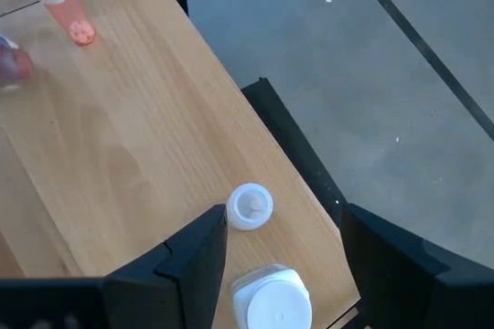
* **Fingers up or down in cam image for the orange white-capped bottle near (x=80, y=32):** up
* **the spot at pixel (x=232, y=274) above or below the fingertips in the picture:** below
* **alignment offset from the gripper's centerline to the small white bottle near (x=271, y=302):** left 4 millimeters and down 80 millimeters
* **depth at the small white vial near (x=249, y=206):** 207 millimeters
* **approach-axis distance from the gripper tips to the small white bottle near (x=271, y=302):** 39 millimeters
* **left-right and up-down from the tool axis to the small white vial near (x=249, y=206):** left 18 millimeters and down 43 millimeters
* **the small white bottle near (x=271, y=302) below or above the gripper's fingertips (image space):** below
